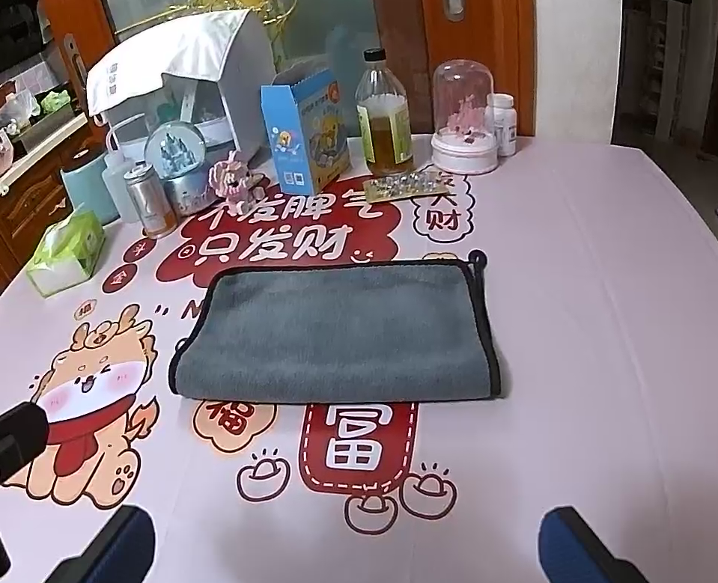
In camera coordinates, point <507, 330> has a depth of 425 millimetres.
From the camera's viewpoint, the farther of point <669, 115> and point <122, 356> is point <669, 115>.
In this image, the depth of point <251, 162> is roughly 814 millimetres.
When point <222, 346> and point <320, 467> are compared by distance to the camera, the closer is point <320, 467>.
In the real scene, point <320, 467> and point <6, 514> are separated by 342 millimetres, point to point.
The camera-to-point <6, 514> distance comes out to 322 millimetres.
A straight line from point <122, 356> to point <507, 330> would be 418 millimetres long.
